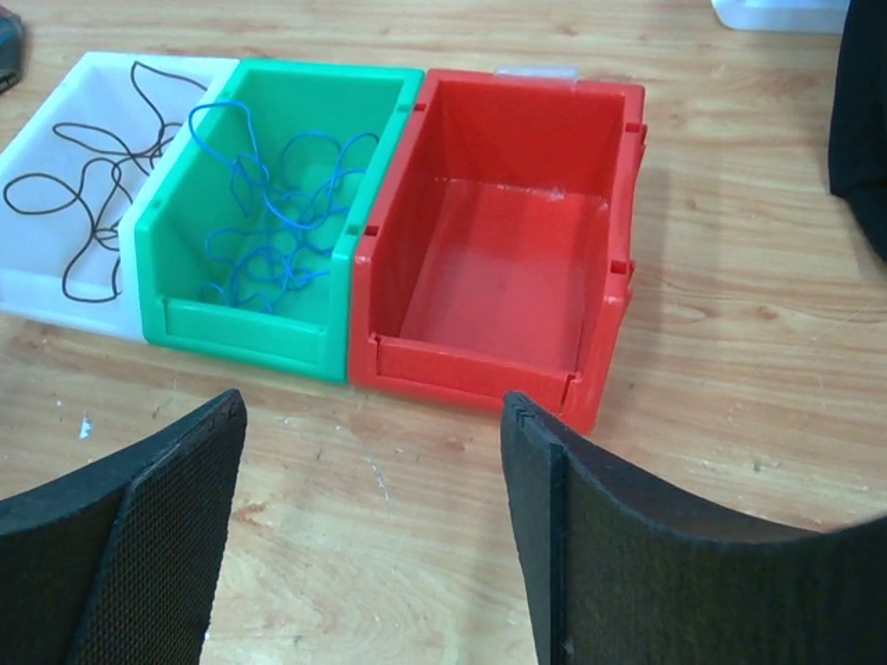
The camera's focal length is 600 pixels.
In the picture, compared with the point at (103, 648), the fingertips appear higher.
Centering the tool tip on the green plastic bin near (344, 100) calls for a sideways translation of 0.028 meters left.
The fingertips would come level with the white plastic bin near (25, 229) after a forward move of 0.206 meters.
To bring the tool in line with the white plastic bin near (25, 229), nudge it left.
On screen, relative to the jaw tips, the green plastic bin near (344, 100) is higher.
